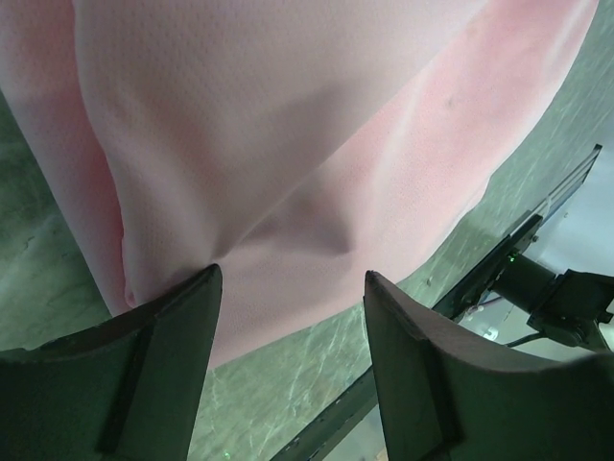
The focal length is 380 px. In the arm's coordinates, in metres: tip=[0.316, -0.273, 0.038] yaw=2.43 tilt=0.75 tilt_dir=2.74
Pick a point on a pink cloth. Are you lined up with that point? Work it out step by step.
Pink cloth: pixel (301, 144)
Where the gripper would land if it went straight down: (275, 264)
Error right in the image ≈ 0.009 m
Error up in the image ≈ 0.053 m
Image right, in the arm's axes = (cos(yaw), sin(yaw)) = (cos(2.43), sin(2.43)) = (-0.757, 0.653)
Image up, in the arm's axes = (-sin(yaw), cos(yaw)) = (-0.653, -0.757)
Move = error right * image right + error up * image up = 0.009 * (-0.757, 0.653) + 0.053 * (-0.653, -0.757) = (-0.041, -0.034) m
Goal = tip + move = (0.316, -0.273) + (-0.041, -0.034) = (0.275, -0.307) m
Distance to move = sqrt((-0.041)^2 + (-0.034)^2) = 0.053 m
Lined up (within 0.02 m)? 0.053 >= 0.02, so no
